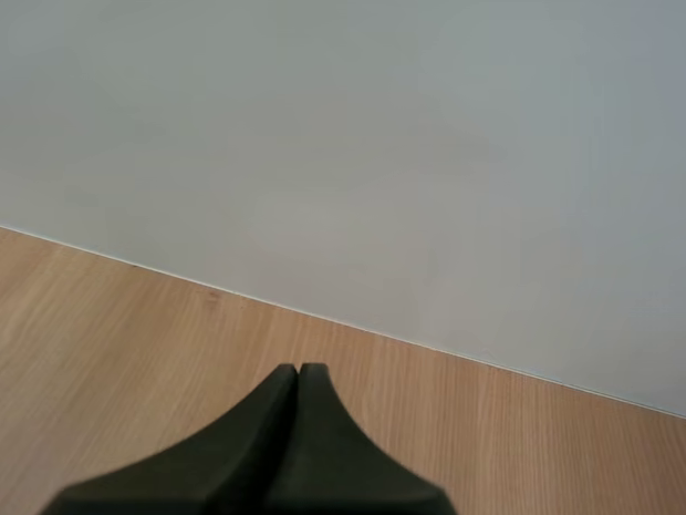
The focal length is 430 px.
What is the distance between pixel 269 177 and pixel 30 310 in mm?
212

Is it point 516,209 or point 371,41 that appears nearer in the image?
point 371,41

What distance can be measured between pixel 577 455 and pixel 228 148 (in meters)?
0.312

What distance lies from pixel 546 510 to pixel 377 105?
273 mm

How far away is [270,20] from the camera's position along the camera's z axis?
0.179 metres

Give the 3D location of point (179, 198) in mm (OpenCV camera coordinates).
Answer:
(-105, -38, 277)

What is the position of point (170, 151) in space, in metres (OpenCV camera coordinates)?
(-0.099, -0.061, 0.248)

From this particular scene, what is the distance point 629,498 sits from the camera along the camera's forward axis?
28.4 cm

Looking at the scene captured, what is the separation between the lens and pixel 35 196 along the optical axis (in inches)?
12.30

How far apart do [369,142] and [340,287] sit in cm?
12.4

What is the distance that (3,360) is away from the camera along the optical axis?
0.934 feet

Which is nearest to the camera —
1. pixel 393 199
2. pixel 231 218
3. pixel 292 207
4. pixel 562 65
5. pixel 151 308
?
pixel 562 65

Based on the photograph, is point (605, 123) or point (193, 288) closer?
point (605, 123)

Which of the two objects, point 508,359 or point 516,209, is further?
point 508,359

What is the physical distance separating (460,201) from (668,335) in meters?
0.170

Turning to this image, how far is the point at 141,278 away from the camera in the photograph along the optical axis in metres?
0.342

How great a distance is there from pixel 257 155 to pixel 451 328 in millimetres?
184

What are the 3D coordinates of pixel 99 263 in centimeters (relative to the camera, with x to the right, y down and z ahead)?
(-19.6, 0.5, 34.5)

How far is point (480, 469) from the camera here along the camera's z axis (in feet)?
0.930

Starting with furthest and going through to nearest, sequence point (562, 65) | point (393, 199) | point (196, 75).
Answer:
point (393, 199), point (196, 75), point (562, 65)

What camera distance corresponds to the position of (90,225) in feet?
1.063

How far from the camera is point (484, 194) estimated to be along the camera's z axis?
21.9 centimetres

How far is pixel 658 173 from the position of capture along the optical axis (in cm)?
18.9
